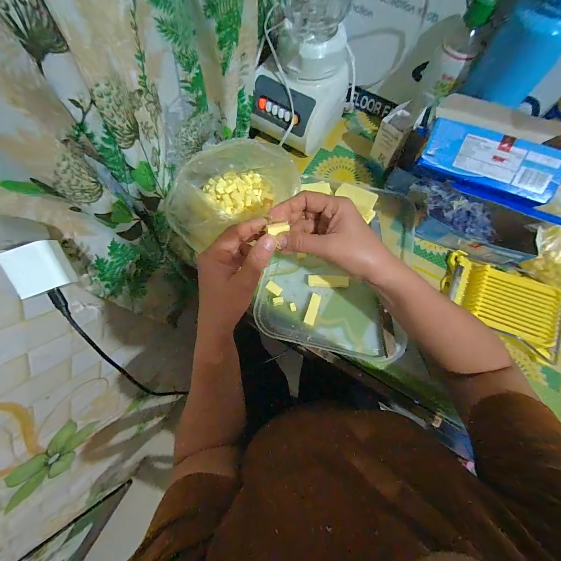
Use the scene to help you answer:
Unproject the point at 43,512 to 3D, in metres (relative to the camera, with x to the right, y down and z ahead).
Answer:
(-0.482, 0.474, 0.520)

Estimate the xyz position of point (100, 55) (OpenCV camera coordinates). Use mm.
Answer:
(-130, -162, 193)

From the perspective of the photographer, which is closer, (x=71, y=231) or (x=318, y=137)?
(x=71, y=231)

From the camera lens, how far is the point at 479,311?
39.9 cm

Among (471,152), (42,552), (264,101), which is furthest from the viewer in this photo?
(42,552)

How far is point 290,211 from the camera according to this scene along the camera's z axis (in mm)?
270

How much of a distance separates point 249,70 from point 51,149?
12.76 inches

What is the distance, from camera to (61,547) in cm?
66.4

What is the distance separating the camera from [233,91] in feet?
1.187

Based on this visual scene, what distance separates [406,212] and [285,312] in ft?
0.972

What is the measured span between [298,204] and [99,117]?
186mm

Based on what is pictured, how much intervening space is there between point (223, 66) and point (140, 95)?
12.6 cm

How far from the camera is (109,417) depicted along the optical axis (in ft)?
1.906

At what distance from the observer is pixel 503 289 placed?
1.332 feet

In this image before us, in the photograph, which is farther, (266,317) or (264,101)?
(264,101)

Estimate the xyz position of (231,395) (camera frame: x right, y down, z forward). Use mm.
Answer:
(-61, 147, 321)

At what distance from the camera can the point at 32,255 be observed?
0.751 feet

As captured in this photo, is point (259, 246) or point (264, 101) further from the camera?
point (264, 101)

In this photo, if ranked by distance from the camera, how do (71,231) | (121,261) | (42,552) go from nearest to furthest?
(71,231), (121,261), (42,552)

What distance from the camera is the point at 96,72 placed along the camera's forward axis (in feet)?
0.642

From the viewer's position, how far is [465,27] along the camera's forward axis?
0.365m

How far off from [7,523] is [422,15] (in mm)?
1071

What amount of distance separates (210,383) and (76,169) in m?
0.245
